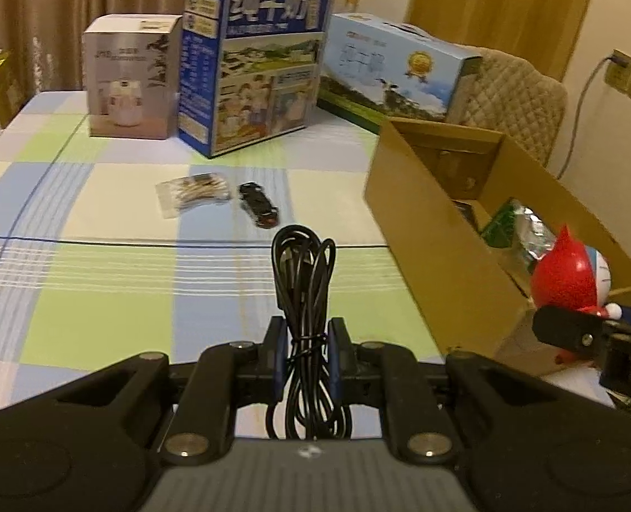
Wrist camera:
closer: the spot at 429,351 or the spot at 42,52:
the spot at 429,351
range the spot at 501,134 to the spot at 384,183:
8.7 in
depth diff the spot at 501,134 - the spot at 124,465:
20.3 in
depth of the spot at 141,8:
50.8 in
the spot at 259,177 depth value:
23.2 in
